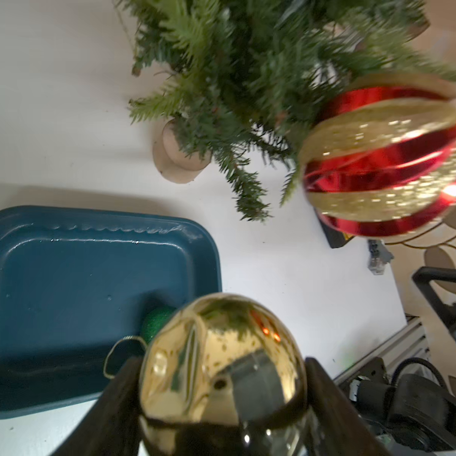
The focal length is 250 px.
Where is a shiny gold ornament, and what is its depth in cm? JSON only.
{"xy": [222, 372], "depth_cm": 6.9}
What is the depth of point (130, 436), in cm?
6.2
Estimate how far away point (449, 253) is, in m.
0.59
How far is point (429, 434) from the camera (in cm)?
34.0
